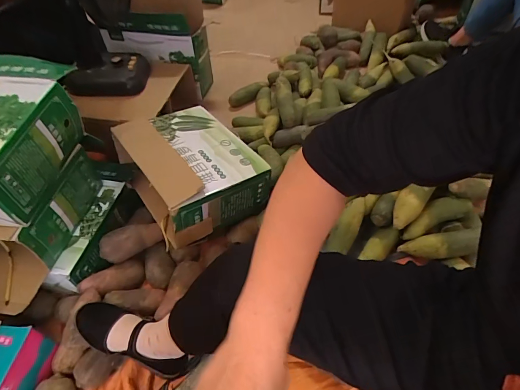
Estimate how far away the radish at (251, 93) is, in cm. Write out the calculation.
Edge pixels: (228, 103), (269, 84)
Actual size ≈ 17.2 cm
Size in pixels = √((269 - 228)² + (103 - 84)²) = 45 px
Focal length ≈ 340 px
Depth = focal length · actual size / size in pixels = 340 · 17.2 / 45 = 130.0 cm
